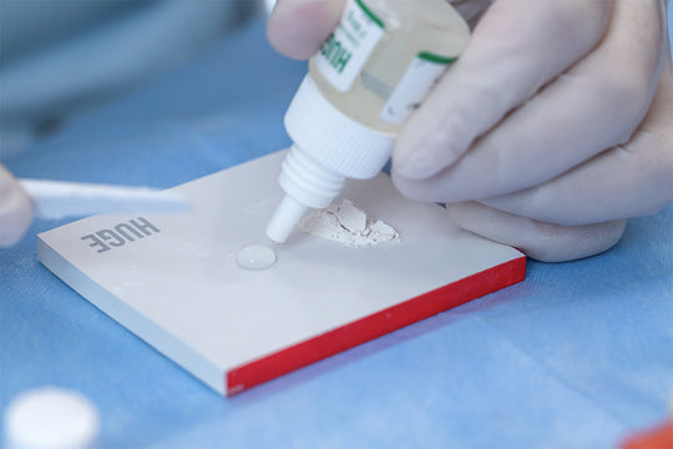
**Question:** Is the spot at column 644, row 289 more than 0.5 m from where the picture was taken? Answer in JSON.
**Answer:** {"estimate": false}

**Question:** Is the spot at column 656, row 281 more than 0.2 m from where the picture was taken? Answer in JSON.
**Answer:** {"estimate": true}

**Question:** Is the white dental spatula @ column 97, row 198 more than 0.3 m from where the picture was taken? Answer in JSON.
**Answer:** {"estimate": false}

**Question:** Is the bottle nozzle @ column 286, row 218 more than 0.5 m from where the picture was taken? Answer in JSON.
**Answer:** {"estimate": false}

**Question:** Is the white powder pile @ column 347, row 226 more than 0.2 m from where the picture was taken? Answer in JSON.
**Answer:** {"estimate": true}

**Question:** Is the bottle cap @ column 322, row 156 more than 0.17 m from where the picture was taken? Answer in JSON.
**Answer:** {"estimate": true}

